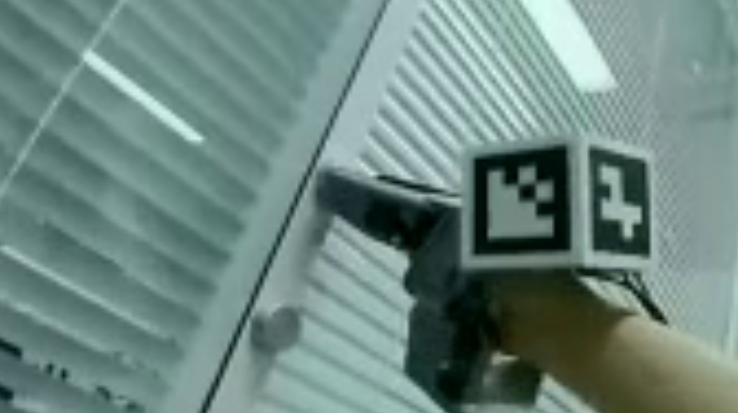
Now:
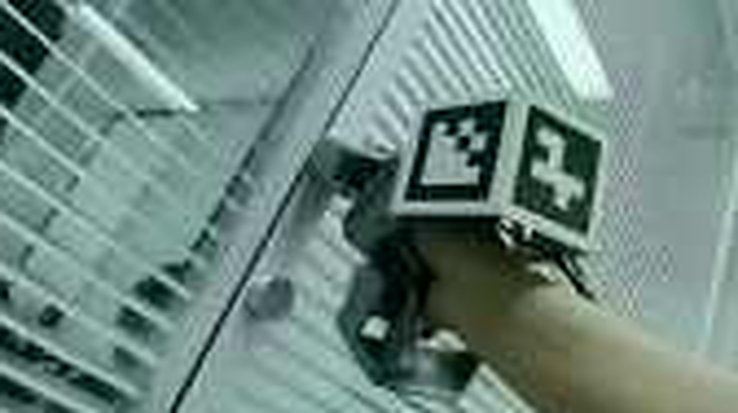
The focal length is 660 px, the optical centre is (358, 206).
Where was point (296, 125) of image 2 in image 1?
[291, 130]
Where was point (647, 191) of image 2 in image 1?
[658, 173]
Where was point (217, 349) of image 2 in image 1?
[228, 358]
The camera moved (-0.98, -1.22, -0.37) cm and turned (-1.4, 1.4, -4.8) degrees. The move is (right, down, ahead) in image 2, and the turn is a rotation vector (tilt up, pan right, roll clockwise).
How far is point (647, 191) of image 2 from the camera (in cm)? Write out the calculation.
Match in image 1: (658, 173)
Lens distortion: too large to triangulate
Estimated depth ≈ 102.3 cm
